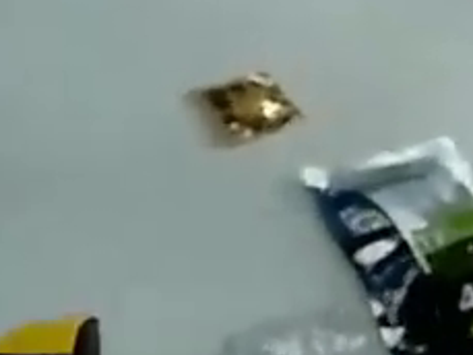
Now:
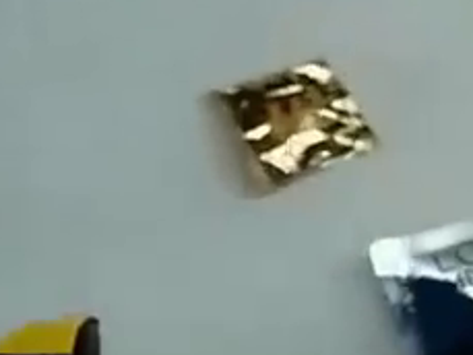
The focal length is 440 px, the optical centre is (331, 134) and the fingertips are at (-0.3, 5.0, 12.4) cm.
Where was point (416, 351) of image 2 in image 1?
[341, 234]
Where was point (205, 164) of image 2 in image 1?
[190, 130]
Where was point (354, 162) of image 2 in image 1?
[290, 128]
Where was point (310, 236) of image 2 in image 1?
[265, 169]
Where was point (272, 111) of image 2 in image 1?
[233, 101]
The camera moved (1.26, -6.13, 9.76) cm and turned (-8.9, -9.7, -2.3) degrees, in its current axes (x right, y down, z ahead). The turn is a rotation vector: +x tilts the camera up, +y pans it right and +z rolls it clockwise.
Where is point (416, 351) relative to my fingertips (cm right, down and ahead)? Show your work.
Same point in image 1: (341, 234)
Lens distortion: too large to triangulate
Estimated depth ≈ 14.2 cm
Right of the camera ≈ 3.0 cm
Down from the camera ≈ 7.8 cm
From the fingertips = (right, down, depth) - fingertips = (3.0, 7.8, 14.2) - (-0.3, 5.0, 12.4) = (3.3, 2.8, 1.8) cm
Would the fingertips close on that exact spot? no
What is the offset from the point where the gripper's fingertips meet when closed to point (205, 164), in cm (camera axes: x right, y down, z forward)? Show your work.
Same point in image 1: (190, 130)
Lens distortion: small
With the camera's turn undone = (190, 130) rotated by (8.9, 9.7, 2.3) degrees = (269, 58)
Shift in y = 58 - 164 = -106 px
Pixels from centre = 58 - 134 = -76 px
Depth = (focal length · move down - pixels from centre · move ahead) / shift = (440 · (-6.13) - (-76) · 9.76) / (-106) = (-2697.2 - (-741.76)) / (-106) = -1955.44 / (-106) = 18.4 cm
Right of the camera ≈ -5.5 cm
Down from the camera ≈ 1.3 cm
From the fingertips = (right, down, depth) - fingertips = (-5.5, 1.3, 18.4) - (-0.3, 5.0, 12.4) = (-5.2, -3.7, 6.0) cm
Would the fingertips close on that exact spot? no
